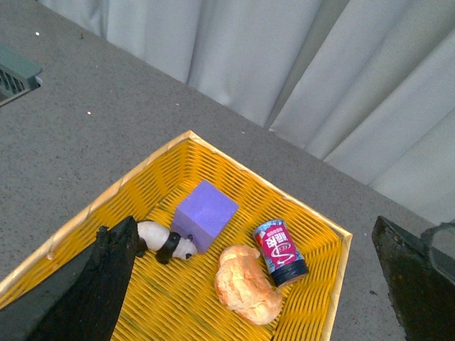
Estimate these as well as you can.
Operator: After going 2 in forward, am I still short of the basket seen at x=171, y=303?
Robot: yep
Operator: Lining up with the basket seen at x=171, y=303 — what's the left/right and up/down move for the gripper?
Robot: Translate 3.0 in left and 9.0 in down.
